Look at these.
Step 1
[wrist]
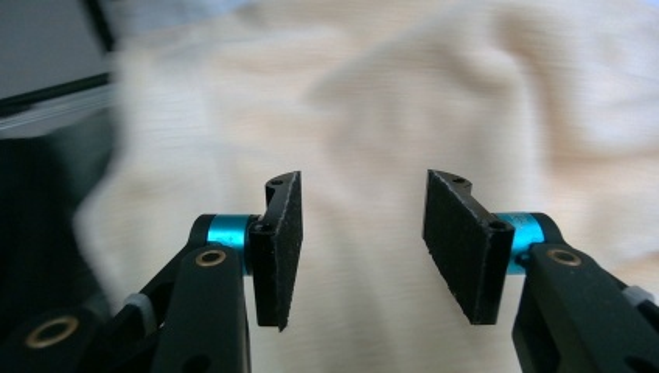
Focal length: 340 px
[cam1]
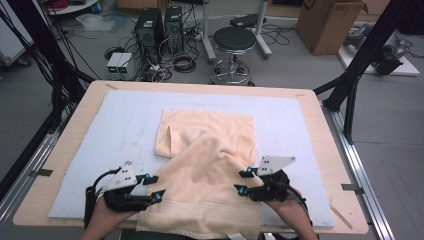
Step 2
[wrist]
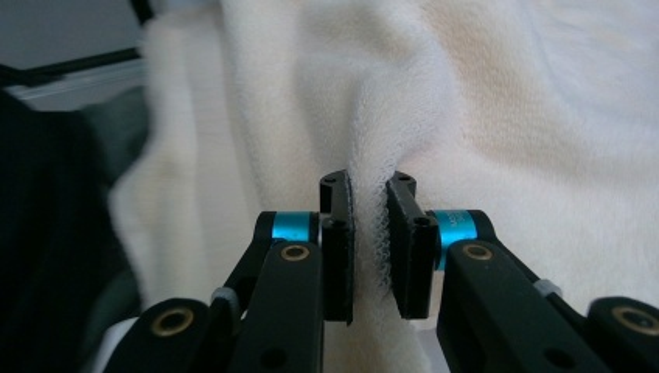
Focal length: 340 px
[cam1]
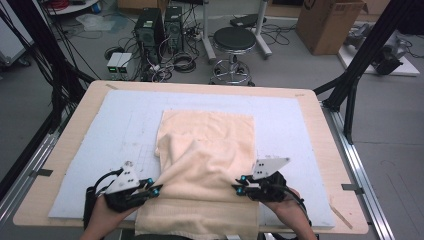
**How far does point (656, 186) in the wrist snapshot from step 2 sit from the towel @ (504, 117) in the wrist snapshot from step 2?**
About 0.082 m.

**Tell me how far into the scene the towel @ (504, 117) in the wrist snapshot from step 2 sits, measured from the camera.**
About 0.179 m.

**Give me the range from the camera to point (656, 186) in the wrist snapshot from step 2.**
About 0.170 m.

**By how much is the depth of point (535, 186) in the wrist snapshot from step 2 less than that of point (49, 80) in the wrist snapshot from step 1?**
1.072 m.

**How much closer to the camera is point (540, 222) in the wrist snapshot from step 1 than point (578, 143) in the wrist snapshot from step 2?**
0.097 m.

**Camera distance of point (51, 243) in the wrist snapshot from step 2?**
About 0.232 m.

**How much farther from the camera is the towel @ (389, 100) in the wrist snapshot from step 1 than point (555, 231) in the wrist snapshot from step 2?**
0.070 m.

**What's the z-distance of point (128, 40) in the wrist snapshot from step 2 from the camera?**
About 1.284 m.

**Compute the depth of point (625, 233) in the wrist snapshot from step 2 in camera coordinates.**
About 0.157 m.

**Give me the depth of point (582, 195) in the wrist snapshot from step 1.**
About 0.176 m.

